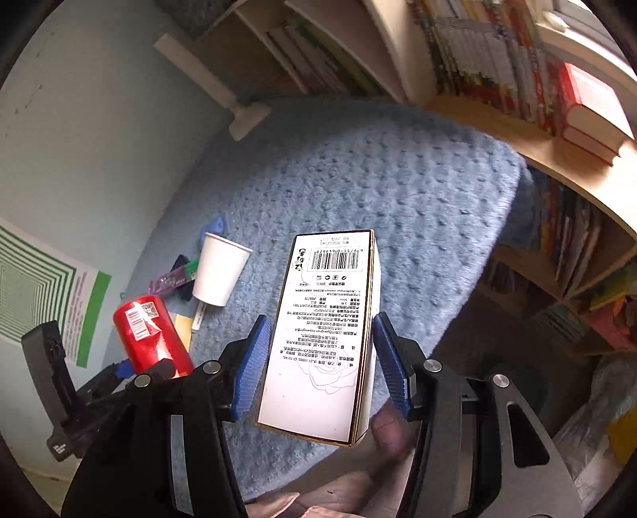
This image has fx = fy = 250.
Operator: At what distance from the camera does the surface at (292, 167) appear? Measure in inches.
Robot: It's about 13.6 in away.
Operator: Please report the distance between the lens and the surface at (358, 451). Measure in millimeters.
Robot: Estimated at 731 mm.
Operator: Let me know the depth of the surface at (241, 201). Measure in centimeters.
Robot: Estimated at 38.8 cm.
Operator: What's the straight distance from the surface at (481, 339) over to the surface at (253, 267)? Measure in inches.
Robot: Around 31.3 in, point to point.
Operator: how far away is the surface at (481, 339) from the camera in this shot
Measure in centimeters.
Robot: It's 69.3 cm away.
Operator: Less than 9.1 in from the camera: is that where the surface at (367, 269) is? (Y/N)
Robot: Y
